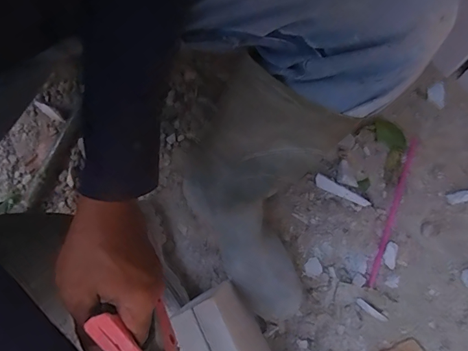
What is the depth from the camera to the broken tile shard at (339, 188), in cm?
63.5
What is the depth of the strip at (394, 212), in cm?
62.8
